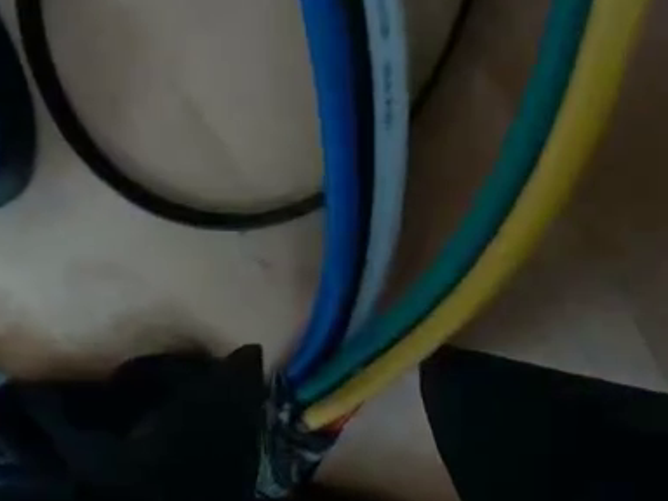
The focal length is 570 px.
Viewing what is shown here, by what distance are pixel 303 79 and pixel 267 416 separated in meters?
0.056

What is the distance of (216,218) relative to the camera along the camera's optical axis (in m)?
0.103

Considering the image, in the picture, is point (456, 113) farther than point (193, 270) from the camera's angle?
No

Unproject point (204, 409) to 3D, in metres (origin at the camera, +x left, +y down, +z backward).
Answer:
(0.017, 0.021, -0.071)

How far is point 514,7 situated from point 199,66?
47mm

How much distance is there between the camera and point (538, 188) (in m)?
0.063

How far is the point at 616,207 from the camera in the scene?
3.11 inches

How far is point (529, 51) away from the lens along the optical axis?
0.237 feet

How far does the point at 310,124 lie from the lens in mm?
87

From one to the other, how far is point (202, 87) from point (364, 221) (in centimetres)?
3.6

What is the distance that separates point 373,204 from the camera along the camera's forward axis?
0.075 metres

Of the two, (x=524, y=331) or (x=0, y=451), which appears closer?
(x=524, y=331)

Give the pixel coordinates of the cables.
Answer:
(479,237)

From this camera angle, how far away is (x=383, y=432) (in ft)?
0.394

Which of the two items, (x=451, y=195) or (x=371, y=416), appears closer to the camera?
(x=451, y=195)

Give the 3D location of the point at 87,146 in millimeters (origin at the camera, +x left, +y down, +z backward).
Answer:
(46, -20, -104)

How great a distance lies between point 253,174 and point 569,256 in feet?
0.169

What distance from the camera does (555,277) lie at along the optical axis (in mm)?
88
